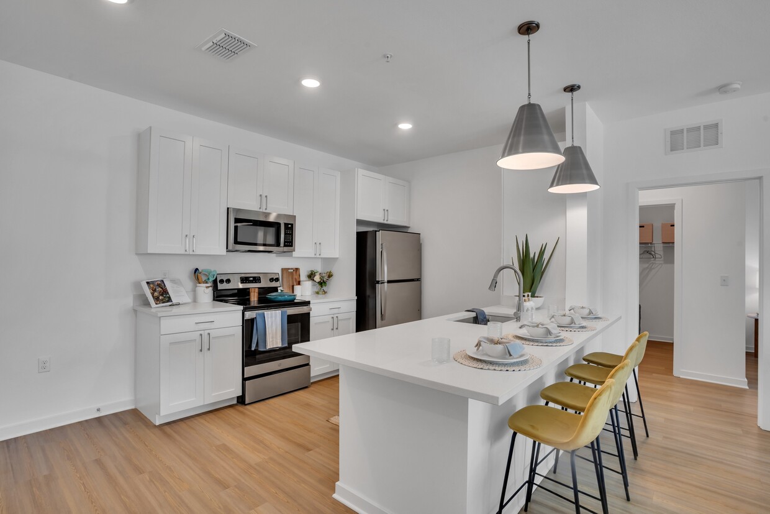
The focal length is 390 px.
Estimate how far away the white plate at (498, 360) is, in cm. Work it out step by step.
Endpoints: (467, 354), (528, 358)
Real size ≈ 26.1 cm
Apparent size = √((528 - 467)² + (358 - 354)²) = 61 px
Distance = focal length · real size / apparent size = 390 · 26.1 / 61 = 166.9 cm
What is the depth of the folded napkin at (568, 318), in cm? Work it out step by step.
Endpoints: (551, 318), (582, 320)
Real size ≈ 20.1 cm
Apparent size = √((582 - 551)² + (320 - 318)²) = 31 px
Distance = focal length · real size / apparent size = 390 · 20.1 / 31 = 252.9 cm
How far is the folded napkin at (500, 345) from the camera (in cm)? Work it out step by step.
Endpoints: (475, 345), (524, 350)
Real size ≈ 21.4 cm
Apparent size = √((524 - 475)² + (350 - 345)²) = 49 px
Distance = focal length · real size / apparent size = 390 · 21.4 / 49 = 170.3 cm
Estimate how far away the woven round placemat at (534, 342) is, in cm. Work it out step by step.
Endpoints: (506, 337), (573, 340)
Real size ≈ 35.7 cm
Apparent size = √((573 - 506)² + (340 - 337)²) = 67 px
Distance = focal length · real size / apparent size = 390 · 35.7 / 67 = 207.8 cm
